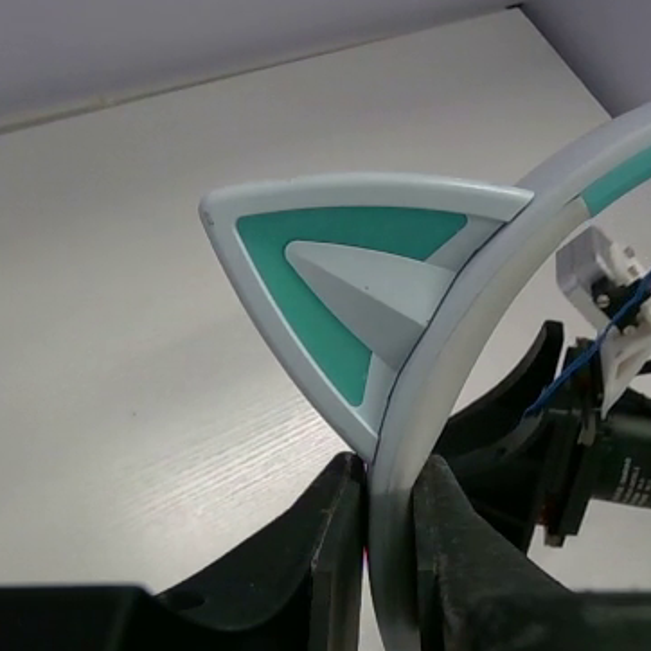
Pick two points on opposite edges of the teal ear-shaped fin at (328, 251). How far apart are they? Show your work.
Actual size ≈ 3.8 cm
Edge pixels: (227, 188), (432, 315)
Size in the image = √((432 − 227)² + (315 − 188)²) = 241 px
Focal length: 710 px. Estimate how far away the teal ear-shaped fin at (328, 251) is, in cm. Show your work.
Distance from the camera = focal length × actual size ÷ size in the image = 710 × 3.8 ÷ 241 = 11.2 cm
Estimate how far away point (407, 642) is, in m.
0.126
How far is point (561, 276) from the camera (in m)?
0.328
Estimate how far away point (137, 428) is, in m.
0.526
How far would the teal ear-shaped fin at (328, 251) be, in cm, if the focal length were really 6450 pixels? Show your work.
Distance from the camera = focal length × actual size ÷ size in the image = 6450 × 3.8 ÷ 241 = 101.7 cm
